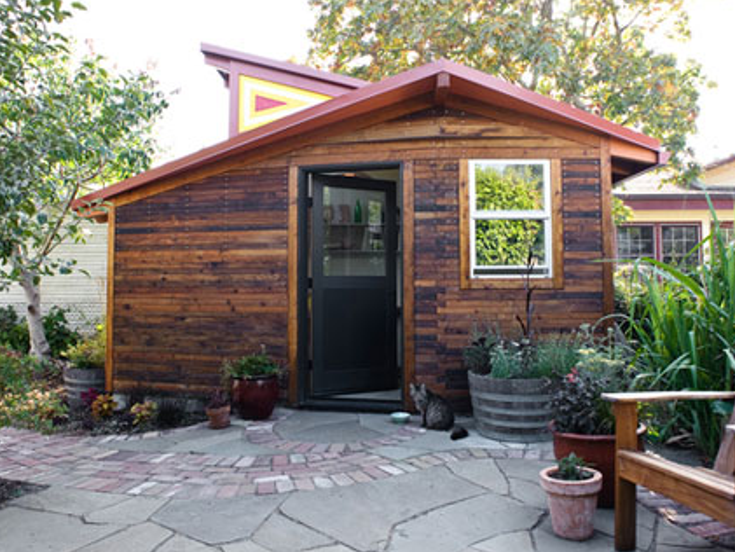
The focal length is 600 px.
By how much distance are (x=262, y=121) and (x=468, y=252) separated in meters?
4.09

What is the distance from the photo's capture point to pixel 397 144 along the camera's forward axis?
540cm

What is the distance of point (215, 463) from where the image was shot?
410cm

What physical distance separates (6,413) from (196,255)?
2.59 m

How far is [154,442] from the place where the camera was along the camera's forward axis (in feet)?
15.6

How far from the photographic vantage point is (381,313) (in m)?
5.97

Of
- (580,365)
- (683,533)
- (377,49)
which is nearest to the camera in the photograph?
(683,533)

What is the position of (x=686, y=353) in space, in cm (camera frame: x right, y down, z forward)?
(194, 47, 362)

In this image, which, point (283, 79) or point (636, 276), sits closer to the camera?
point (636, 276)

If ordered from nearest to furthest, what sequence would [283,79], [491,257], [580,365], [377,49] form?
[580,365] → [491,257] → [283,79] → [377,49]

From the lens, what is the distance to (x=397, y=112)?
539cm

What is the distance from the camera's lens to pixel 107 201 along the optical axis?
6.18 meters

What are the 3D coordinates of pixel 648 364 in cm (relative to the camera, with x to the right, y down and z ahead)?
(188, 59, 400)

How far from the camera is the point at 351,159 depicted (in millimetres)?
5484

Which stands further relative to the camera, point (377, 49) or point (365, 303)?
point (377, 49)

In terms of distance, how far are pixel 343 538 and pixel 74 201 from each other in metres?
4.11

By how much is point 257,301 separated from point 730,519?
4300mm

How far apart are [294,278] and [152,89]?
215cm

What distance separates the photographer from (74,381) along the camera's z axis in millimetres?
6211

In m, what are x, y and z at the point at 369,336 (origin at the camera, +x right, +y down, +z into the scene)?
(0.02, 0.59, 5.93)

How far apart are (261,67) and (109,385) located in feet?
14.9

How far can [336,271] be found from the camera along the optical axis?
228 inches
